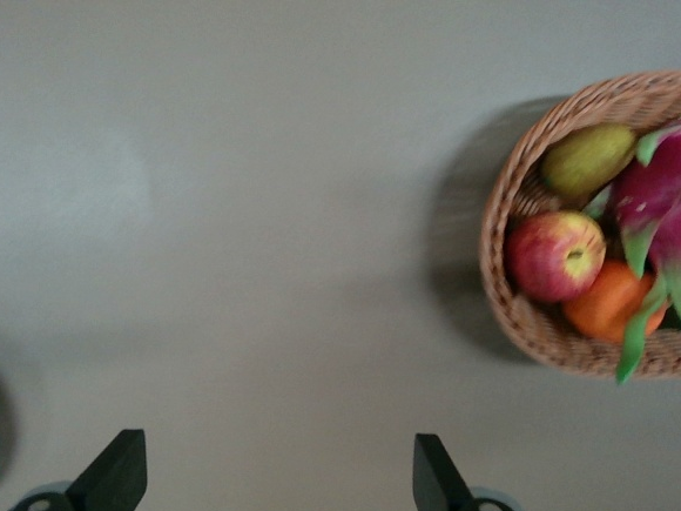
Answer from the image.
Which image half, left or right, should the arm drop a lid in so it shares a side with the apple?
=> right
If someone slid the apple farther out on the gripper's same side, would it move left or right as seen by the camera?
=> right
